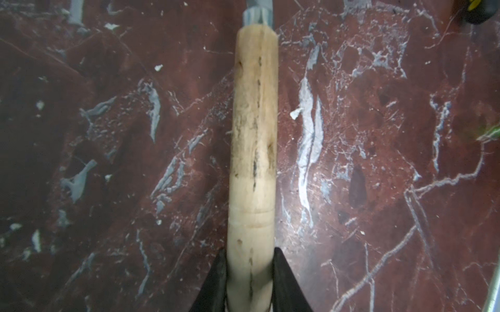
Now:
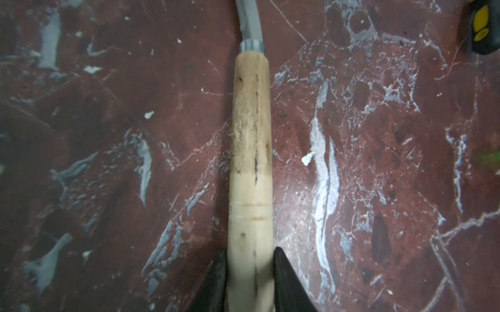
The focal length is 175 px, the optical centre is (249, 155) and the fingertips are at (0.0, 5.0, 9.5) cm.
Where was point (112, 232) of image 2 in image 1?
[128, 161]
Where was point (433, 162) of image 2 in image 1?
[415, 124]
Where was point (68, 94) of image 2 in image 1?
[92, 46]
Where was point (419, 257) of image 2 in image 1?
[392, 206]
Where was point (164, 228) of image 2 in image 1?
[170, 162]
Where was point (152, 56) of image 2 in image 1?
[161, 17]
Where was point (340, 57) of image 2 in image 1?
[333, 23]
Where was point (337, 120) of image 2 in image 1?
[325, 81]
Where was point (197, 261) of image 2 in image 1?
[196, 190]
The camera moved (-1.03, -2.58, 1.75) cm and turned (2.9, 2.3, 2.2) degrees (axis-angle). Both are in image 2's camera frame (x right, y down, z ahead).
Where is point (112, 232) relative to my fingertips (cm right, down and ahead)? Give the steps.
In image 1: (128, 161)
Lens distortion: small, but non-square pixels can throw off triangulation
Depth by eye ≈ 9.3 cm
Right of the camera ≈ -7.3 cm
Down from the camera ≈ 3.8 cm
From the fingertips = (right, down, depth) - fingertips = (-7.3, 3.8, 9.3) - (0.0, 5.0, 9.5) = (-7.3, -1.2, -0.2) cm
Between the fingers? no
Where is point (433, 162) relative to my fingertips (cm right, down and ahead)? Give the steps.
In image 1: (415, 124)
Lens distortion: small, but non-square pixels can throw off triangulation
Depth by eye ≈ 13.1 cm
Right of the camera = (x - centre x) · depth / focal length = (433 - 249) · 13.1 / 175 = 13.8 cm
Down from the camera = (y - centre y) · depth / focal length = (162 - 155) · 13.1 / 175 = 0.5 cm
From the fingertips = (right, down, depth) - fingertips = (13.8, 0.5, 13.1) - (0.0, 5.0, 9.5) = (13.8, -4.5, 3.6) cm
Between the fingers? no
